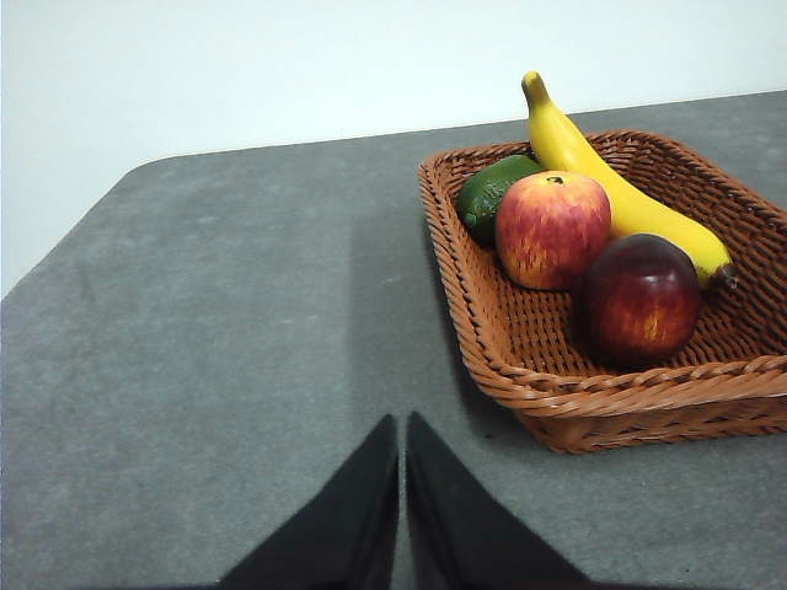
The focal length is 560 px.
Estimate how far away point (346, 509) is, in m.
0.083
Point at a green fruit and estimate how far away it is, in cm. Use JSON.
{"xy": [492, 189], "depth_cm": 38.7}
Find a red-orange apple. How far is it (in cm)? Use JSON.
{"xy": [552, 226], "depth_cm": 32.1}
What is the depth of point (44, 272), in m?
0.464
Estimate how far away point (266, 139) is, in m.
0.705
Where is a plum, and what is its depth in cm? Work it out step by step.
Location: (640, 299)
Edges: (608, 362), (668, 242)
Span in pixels = sqrt((668 - 608)^2 + (362 - 242)^2) = 134 px
True span ≈ 6.7 cm
Distance from the camera = focal length * true span / span in pixels = 560 * 6.7 / 134 = 28.0 cm
